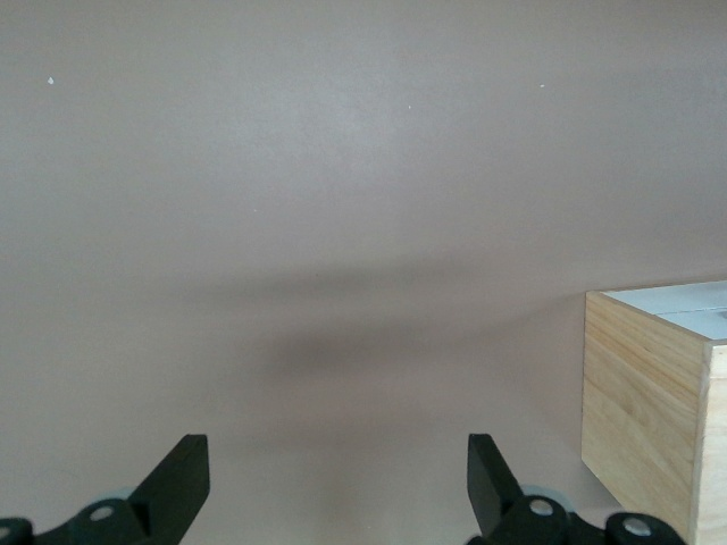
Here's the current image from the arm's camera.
- camera proximity point (373, 470) vs point (193, 229): point (193, 229)
- point (119, 437) depth from viewpoint (cm): 58.5
- estimated 3D distance, point (658, 128) to point (373, 470) (cm): 58.3
- point (251, 42) range from camera (cm): 48.7
- true distance point (251, 42) to point (23, 338) (cm): 45.7
- point (658, 128) camera distance (cm): 54.0
- depth reading for point (23, 338) (cm): 54.6
